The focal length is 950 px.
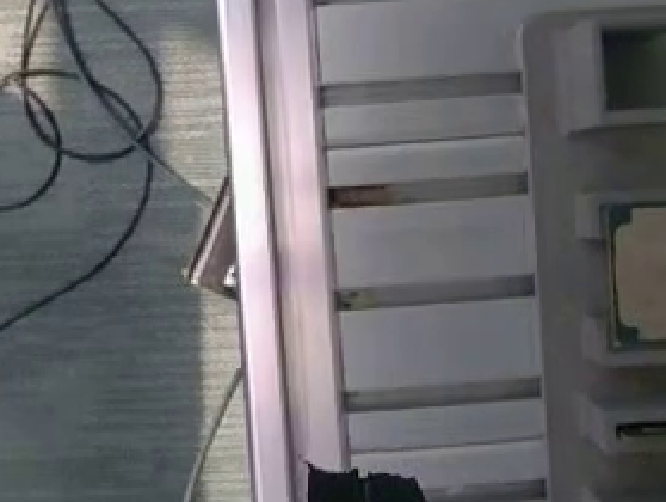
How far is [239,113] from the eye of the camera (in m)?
0.366

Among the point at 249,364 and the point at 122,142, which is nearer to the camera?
the point at 249,364

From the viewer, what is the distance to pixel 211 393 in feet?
4.000

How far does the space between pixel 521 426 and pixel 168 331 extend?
0.882 meters

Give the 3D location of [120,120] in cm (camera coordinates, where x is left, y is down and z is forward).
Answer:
(27.2, -16.7, 119.4)

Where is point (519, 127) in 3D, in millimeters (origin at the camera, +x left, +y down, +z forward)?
(-73, -48, 370)

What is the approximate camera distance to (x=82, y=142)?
3.922 ft

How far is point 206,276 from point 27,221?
39.0 cm

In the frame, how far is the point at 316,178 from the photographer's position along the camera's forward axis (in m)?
0.369

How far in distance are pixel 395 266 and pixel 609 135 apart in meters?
0.097

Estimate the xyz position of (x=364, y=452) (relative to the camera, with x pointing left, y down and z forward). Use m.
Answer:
(-0.012, 0.078, 0.379)

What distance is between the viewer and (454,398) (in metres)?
0.379

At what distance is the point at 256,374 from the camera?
14.67 inches

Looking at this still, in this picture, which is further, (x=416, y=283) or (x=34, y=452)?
(x=34, y=452)

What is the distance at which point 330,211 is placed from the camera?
37.2 cm

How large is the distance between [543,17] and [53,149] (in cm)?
94.5

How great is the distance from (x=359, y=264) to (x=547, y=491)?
0.113m

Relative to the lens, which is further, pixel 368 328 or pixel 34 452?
pixel 34 452

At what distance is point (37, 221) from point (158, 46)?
27.2cm

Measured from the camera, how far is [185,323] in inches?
47.78

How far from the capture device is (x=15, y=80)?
1.187 metres
